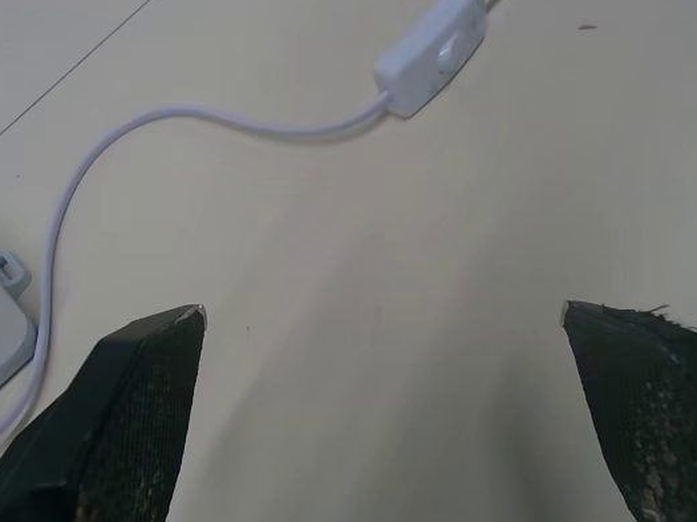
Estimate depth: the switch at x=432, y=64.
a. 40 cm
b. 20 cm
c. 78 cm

b

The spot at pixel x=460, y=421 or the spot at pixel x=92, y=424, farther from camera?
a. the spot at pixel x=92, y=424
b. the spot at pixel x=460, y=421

b

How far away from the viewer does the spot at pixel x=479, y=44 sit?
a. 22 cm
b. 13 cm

a

